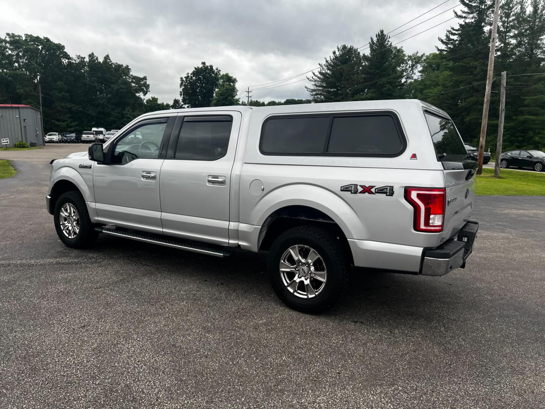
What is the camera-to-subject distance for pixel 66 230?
564cm

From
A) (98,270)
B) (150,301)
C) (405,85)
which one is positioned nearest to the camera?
(150,301)

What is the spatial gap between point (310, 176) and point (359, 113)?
72 centimetres

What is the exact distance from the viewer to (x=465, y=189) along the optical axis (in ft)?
12.3

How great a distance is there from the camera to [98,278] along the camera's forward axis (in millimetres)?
4477

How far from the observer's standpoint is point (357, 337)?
329 centimetres

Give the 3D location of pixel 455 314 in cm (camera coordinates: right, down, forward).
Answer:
(180, 109, 381)

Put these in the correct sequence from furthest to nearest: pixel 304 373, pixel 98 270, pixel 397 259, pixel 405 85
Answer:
1. pixel 405 85
2. pixel 98 270
3. pixel 397 259
4. pixel 304 373

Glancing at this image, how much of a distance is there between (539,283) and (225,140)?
4187mm

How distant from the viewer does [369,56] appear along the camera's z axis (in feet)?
151

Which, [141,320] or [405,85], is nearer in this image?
[141,320]

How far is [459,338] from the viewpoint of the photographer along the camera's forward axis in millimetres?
3318

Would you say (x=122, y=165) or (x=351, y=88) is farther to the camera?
(x=351, y=88)

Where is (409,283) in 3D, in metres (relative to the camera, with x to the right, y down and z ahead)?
(1.67, 0.96, 4.71)

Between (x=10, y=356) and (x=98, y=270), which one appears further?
(x=98, y=270)

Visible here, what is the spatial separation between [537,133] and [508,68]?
273 inches

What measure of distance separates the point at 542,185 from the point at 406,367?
61.9ft

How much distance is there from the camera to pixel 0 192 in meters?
10.9

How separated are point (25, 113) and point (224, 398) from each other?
160ft

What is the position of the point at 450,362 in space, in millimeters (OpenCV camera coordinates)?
(1362, 1203, 2949)

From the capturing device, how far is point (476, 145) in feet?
139

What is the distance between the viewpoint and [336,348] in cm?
310

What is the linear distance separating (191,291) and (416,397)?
2.49m
